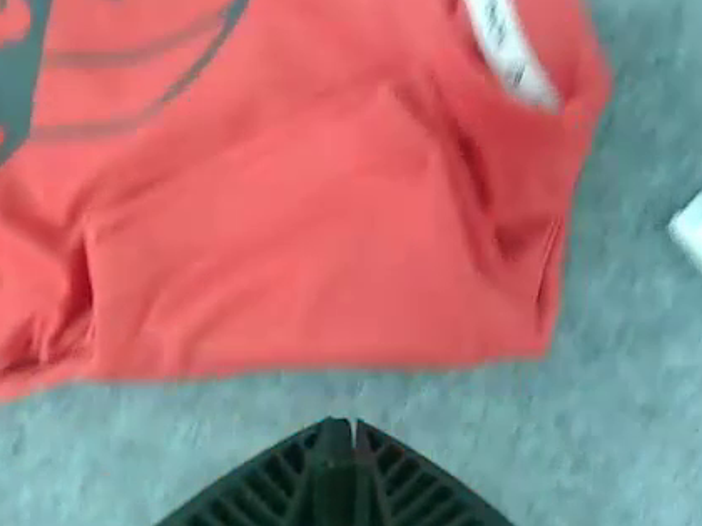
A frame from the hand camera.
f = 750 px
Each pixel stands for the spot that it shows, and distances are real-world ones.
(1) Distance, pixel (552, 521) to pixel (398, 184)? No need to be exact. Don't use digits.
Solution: five inches
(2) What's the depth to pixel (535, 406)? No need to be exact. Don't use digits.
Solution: nine inches
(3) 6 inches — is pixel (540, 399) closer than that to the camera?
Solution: no
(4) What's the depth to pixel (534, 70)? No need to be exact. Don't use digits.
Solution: eight inches
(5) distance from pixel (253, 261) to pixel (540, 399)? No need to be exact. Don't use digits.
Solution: four inches
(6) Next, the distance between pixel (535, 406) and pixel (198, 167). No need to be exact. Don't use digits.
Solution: five inches
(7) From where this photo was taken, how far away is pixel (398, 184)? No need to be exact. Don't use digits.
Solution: nine inches
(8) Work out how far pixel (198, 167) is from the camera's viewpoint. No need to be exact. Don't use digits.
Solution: nine inches
